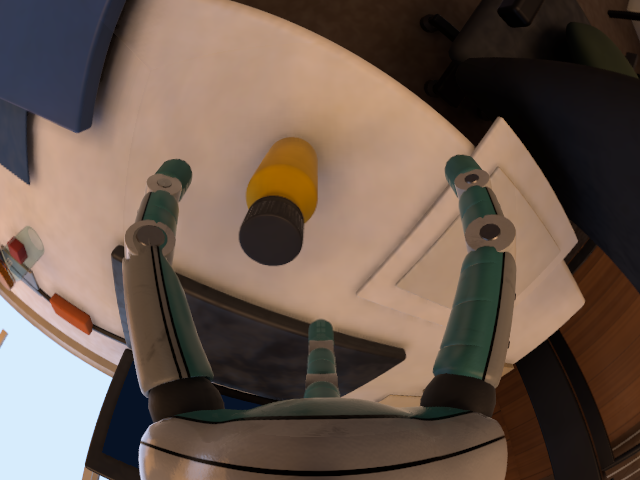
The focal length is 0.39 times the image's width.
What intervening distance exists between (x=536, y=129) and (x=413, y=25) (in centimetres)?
72.2

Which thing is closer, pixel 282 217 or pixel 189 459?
pixel 189 459

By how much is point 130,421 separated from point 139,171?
43.7 centimetres

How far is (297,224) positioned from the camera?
0.110 metres

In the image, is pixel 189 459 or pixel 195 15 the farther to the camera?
pixel 195 15

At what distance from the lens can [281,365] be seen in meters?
0.378

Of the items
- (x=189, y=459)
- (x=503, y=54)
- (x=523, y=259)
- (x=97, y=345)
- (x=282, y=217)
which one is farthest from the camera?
(x=97, y=345)

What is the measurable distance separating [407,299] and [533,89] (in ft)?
1.017

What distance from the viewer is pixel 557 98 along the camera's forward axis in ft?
0.473

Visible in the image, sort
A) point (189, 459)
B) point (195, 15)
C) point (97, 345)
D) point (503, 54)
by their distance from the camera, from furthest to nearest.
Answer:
point (97, 345) → point (503, 54) → point (195, 15) → point (189, 459)

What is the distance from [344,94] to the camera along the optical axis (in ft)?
0.583

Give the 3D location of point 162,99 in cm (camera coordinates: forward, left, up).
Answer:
(16.9, 14.1, 12.6)

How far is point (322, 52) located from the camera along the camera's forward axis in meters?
0.157

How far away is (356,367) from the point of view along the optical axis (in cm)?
38.5

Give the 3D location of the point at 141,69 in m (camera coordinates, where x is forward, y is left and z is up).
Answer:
(0.149, 0.161, 0.154)

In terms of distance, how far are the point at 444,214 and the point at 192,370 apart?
0.822 ft

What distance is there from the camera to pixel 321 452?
0.069 feet

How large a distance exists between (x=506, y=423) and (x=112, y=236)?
216.2 centimetres

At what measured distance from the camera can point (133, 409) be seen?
0.980 feet

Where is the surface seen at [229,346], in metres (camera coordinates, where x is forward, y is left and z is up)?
(0.345, 0.139, -0.163)

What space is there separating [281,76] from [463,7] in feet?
3.318

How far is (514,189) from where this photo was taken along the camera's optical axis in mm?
209

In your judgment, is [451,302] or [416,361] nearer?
[451,302]
